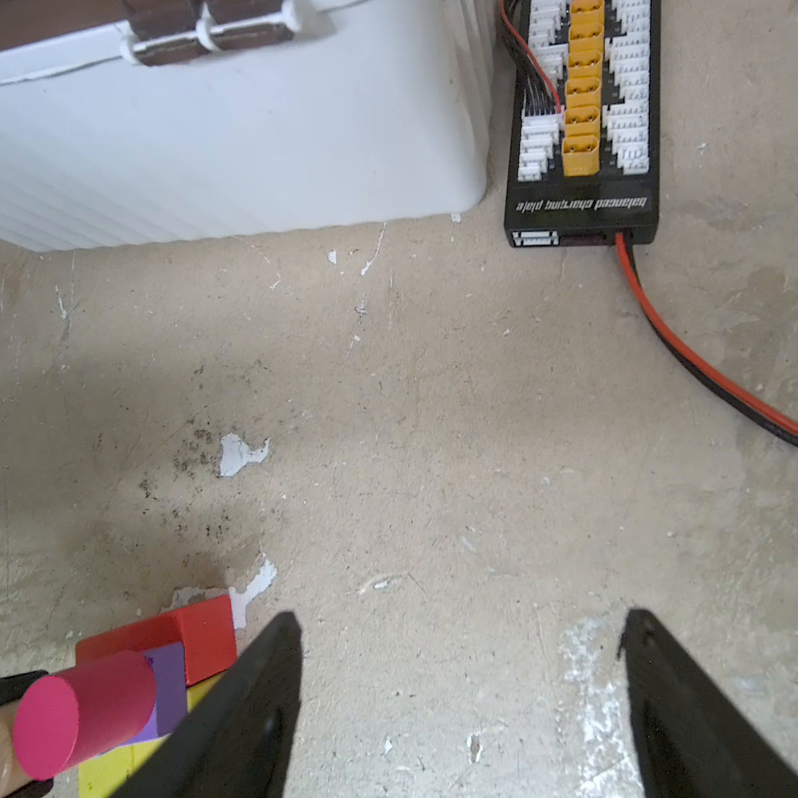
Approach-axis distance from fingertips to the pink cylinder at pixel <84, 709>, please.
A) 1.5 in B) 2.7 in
A
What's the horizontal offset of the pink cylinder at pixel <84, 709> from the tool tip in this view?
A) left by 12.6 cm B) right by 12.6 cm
A
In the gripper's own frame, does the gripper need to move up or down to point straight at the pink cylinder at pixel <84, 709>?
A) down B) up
A
